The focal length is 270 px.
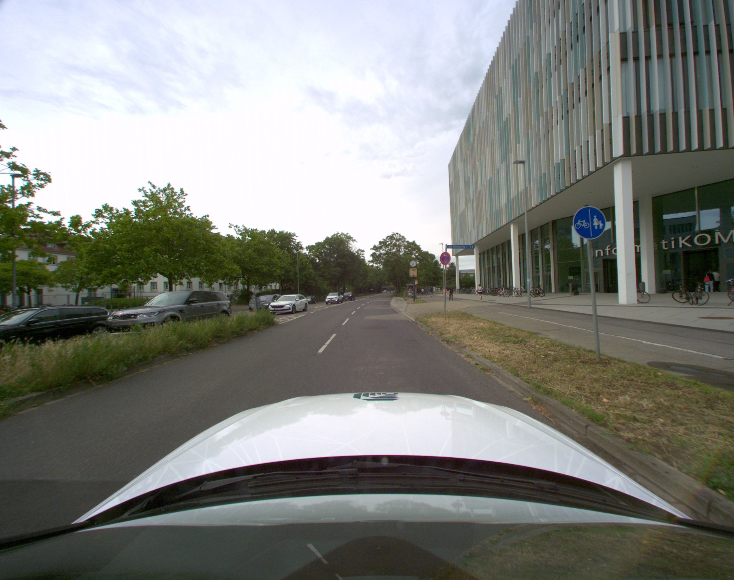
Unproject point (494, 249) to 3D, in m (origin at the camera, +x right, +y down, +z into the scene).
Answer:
(21.71, -6.74, 48.81)

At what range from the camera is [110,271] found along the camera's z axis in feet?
74.2

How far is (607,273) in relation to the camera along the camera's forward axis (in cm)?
2580

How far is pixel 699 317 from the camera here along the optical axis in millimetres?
9242

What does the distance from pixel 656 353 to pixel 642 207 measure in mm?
24680

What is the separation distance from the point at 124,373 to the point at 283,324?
945 centimetres

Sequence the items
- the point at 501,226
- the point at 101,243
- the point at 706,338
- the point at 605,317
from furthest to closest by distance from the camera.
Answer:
1. the point at 501,226
2. the point at 101,243
3. the point at 605,317
4. the point at 706,338

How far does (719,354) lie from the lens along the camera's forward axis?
16.5 feet

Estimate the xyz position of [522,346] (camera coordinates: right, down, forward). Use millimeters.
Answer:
(3533, 1359, 6476)

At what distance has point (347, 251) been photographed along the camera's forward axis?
66359mm

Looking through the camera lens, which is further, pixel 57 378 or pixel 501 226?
pixel 501 226

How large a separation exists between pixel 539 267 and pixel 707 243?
13.6 meters

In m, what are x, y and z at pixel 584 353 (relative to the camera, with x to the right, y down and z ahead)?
(4.20, 1.28, 5.44)

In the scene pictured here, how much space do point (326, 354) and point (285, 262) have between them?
38205 millimetres

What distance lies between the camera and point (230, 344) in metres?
8.72

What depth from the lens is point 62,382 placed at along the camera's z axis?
4.32 metres

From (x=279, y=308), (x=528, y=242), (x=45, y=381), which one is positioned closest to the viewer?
(x=45, y=381)

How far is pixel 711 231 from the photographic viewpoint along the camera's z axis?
20033 millimetres

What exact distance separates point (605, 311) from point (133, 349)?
1655 centimetres

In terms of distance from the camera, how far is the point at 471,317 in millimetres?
13304

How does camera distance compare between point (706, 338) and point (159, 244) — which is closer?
point (706, 338)

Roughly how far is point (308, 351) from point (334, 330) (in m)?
3.98
